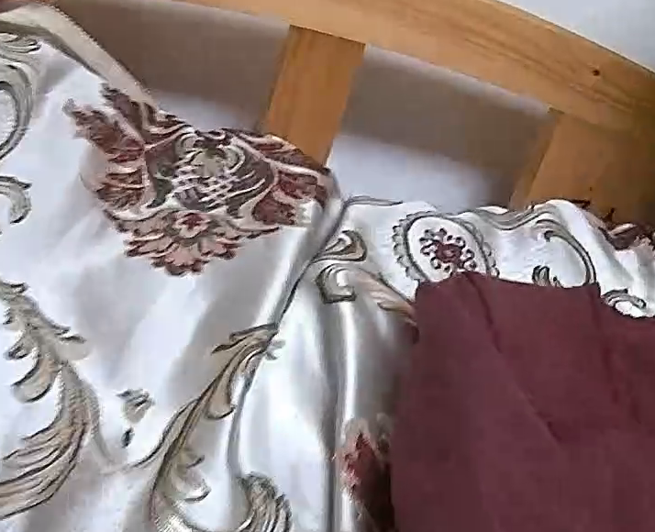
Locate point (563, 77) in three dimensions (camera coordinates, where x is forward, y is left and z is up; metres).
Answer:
(0.431, -0.154, 0.132)

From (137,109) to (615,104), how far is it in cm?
31.2

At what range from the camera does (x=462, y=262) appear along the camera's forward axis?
376 millimetres

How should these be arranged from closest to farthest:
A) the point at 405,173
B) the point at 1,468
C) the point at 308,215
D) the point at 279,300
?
the point at 1,468 < the point at 279,300 < the point at 308,215 < the point at 405,173

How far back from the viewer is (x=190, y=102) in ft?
1.376

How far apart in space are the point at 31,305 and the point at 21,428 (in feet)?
0.219

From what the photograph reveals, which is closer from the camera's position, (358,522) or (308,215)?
(358,522)

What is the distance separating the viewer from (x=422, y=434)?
0.764 feet

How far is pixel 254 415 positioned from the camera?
0.821 feet

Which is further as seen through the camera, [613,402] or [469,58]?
[469,58]

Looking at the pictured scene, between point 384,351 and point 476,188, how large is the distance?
9.04 inches

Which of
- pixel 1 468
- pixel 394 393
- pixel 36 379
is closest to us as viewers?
pixel 1 468

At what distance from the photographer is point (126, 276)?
306mm

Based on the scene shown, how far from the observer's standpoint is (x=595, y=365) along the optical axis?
0.305 m

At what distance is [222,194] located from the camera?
1.195ft

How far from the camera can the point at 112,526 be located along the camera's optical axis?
199mm

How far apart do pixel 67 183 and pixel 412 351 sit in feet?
0.605

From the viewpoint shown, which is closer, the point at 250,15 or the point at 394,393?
the point at 394,393

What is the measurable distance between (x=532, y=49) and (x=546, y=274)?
0.501 ft

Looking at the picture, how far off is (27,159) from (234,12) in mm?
158

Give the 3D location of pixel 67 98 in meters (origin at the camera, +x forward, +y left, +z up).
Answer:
(0.345, 0.138, 0.095)

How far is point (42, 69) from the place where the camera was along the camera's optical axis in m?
0.343

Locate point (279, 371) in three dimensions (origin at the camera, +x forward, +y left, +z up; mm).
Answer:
(269, 19, -41)
